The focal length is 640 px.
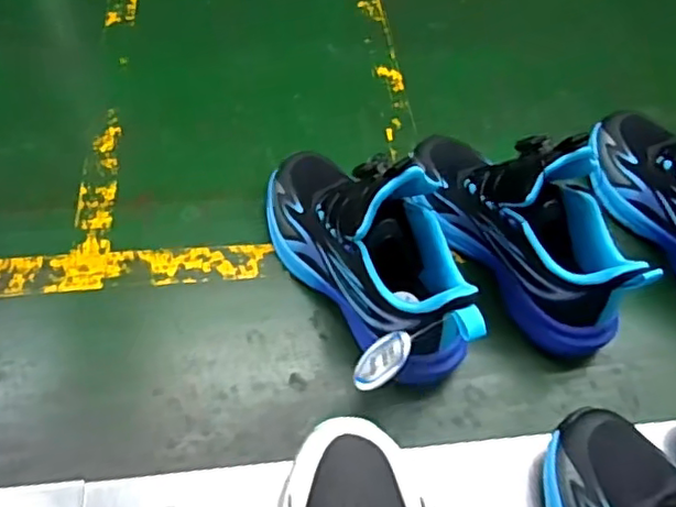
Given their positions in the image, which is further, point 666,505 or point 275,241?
point 275,241

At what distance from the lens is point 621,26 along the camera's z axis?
2.697ft

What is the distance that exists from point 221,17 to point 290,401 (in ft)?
1.540

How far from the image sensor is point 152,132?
0.633m

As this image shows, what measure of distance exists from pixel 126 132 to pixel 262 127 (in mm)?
138

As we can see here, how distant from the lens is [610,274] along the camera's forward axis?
46.5cm

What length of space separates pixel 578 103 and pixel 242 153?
1.270ft

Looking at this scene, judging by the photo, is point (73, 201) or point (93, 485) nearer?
point (93, 485)

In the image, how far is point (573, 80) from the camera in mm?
749

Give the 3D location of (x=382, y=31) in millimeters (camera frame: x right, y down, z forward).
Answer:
(54, -273, 760)

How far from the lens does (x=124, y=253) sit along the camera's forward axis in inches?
21.78

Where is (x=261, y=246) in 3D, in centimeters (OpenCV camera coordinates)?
(-6.9, -0.7, 57.0)

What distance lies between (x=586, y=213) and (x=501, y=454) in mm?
197

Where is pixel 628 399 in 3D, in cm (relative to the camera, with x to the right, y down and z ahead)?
(22.7, 11.2, 53.2)

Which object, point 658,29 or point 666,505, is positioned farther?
point 658,29

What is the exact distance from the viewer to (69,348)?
505mm

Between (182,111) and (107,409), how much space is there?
31.1 cm

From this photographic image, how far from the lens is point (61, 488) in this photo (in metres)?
0.436

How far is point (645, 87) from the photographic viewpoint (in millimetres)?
766

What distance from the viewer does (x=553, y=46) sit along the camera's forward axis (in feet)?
2.562

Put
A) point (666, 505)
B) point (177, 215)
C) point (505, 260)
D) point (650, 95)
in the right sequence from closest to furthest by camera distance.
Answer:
point (666, 505)
point (505, 260)
point (177, 215)
point (650, 95)

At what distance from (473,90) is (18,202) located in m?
0.494

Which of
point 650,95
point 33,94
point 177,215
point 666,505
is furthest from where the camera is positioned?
point 650,95
